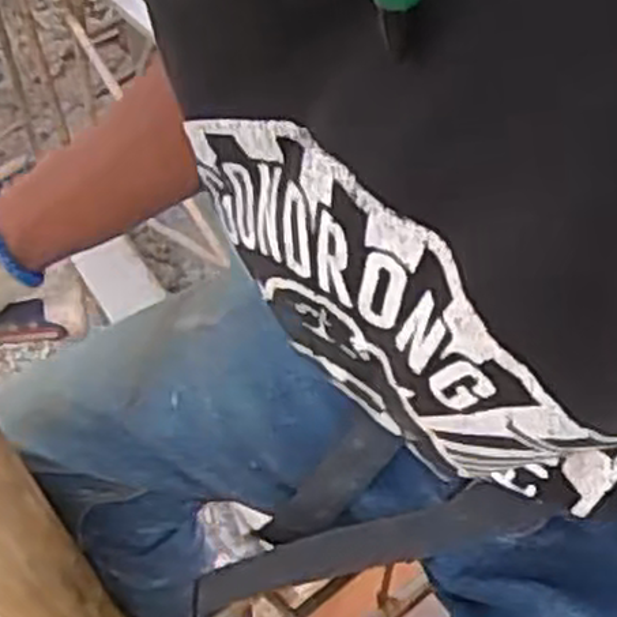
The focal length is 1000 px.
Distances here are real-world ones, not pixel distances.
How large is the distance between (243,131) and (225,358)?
266 mm

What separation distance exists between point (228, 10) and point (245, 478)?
0.323 m

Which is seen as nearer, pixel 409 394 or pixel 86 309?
pixel 409 394

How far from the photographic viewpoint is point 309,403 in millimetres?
516

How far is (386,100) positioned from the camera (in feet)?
0.790

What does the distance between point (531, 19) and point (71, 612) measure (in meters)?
0.568

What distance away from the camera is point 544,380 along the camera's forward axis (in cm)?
24.3

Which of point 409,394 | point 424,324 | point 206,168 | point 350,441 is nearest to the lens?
point 424,324

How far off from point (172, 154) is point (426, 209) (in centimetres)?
26.8

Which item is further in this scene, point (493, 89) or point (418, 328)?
point (418, 328)

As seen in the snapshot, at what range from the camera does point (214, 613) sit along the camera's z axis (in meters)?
0.517

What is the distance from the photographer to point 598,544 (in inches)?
17.33

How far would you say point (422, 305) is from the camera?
27.1 centimetres

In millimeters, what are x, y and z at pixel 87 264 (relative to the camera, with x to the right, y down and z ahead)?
(-116, -23, 523)

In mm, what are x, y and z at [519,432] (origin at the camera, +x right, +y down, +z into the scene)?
(57, 33, 273)

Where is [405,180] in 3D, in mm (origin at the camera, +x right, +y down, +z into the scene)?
(24, -32, 249)

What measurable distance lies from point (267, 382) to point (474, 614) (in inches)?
6.18

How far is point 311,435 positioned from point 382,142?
284 mm

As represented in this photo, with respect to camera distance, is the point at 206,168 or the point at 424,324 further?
the point at 206,168

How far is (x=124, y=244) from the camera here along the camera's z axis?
0.539m

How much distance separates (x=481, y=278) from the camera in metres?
0.243

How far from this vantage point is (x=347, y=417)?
49.7cm

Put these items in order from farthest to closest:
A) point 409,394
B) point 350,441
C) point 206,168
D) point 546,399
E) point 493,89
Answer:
point 350,441, point 206,168, point 409,394, point 546,399, point 493,89
